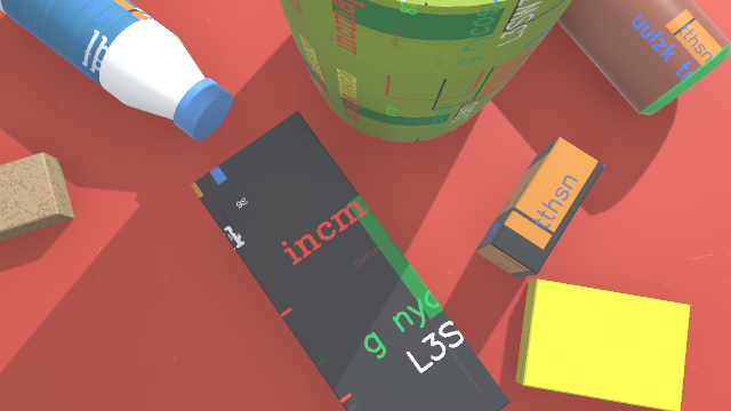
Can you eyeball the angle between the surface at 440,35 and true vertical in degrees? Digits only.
0
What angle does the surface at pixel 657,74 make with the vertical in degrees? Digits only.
42
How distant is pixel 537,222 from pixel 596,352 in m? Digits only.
0.08
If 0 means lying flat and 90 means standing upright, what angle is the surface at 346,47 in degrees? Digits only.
89
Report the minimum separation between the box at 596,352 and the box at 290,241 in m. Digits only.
0.02
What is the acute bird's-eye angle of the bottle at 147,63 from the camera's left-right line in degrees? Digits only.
37
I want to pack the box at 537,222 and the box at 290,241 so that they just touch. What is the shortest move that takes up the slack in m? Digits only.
0.04
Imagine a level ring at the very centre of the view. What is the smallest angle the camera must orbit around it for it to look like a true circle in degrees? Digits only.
8
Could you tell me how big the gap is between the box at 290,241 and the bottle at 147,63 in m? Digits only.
0.03
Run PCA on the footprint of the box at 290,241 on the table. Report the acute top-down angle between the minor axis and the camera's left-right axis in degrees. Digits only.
37
